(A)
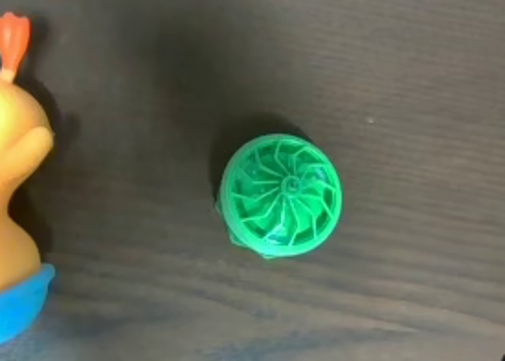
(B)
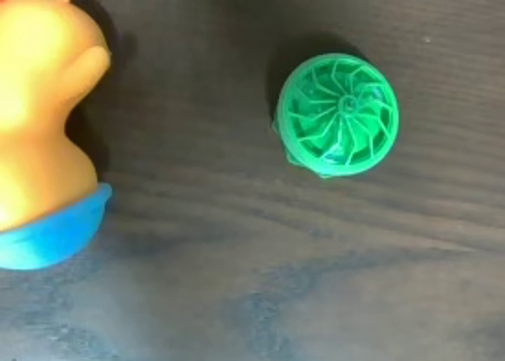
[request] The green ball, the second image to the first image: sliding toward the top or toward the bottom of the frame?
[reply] toward the bottom
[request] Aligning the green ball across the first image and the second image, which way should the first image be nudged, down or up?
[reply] up
